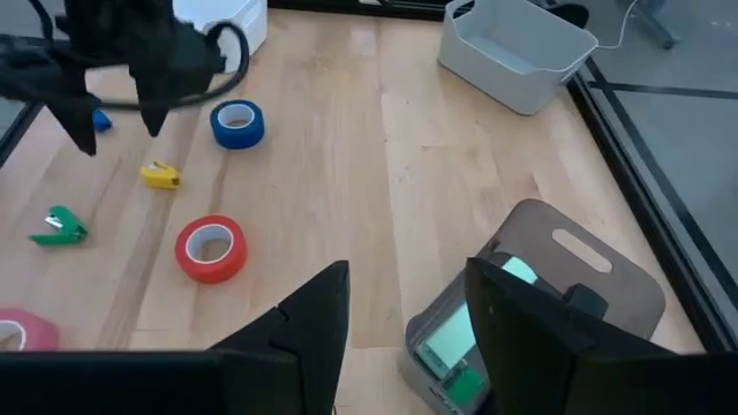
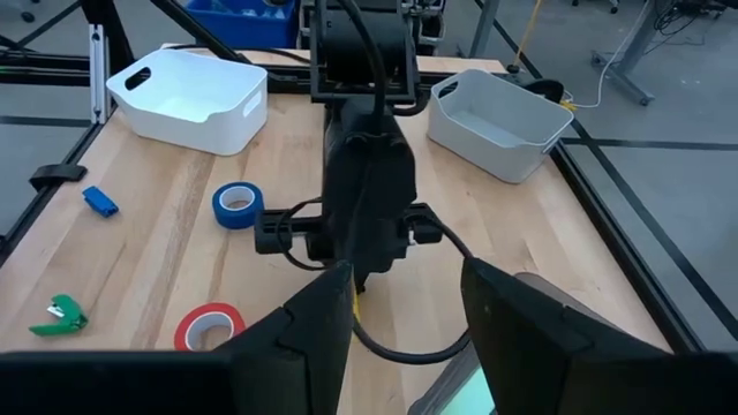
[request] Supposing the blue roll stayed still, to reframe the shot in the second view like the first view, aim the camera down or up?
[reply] Down
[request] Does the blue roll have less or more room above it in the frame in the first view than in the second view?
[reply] Less
